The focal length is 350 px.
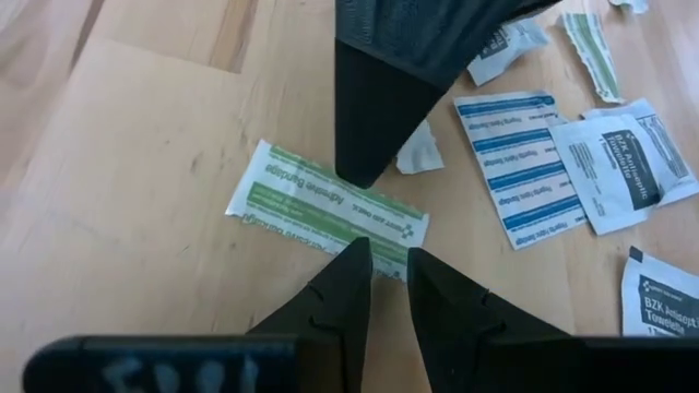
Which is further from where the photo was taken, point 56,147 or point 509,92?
point 509,92

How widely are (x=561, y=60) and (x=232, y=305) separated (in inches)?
7.30

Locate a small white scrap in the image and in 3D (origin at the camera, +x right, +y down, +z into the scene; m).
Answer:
[418, 153], at (0.024, -0.017, 0.129)

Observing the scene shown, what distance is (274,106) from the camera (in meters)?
0.116

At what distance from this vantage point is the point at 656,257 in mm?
153

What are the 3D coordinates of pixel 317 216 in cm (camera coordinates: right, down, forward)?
(-1.1, 0.5, 10.9)

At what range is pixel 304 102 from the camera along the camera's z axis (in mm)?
120

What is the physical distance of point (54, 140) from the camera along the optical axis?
0.301 feet

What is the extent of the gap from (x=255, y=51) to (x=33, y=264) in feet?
0.283

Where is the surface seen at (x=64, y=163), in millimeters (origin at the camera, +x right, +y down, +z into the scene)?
(-75, -9, 91)

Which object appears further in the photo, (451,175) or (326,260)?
(451,175)

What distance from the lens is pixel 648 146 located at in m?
0.170

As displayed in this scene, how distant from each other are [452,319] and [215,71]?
0.329 feet

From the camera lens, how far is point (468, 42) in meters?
0.077

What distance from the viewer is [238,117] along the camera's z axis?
0.362ft

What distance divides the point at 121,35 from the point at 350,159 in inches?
3.12

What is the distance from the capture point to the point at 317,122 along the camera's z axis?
119 mm

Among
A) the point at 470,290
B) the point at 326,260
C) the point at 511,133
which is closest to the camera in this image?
the point at 470,290
